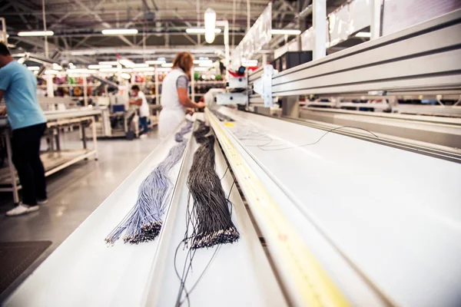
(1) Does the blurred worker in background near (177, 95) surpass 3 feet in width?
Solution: No
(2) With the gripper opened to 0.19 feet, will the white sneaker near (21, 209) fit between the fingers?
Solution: No
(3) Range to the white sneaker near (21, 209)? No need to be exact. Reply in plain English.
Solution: The scene depth at the white sneaker near (21, 209) is 11 feet.
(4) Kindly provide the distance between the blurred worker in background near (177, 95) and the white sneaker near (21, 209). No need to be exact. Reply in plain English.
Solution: The actual distance between the blurred worker in background near (177, 95) and the white sneaker near (21, 209) is close to 6 feet.
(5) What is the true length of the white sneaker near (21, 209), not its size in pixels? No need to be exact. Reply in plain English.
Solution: The true length of the white sneaker near (21, 209), not its pixel size, is 1 foot.
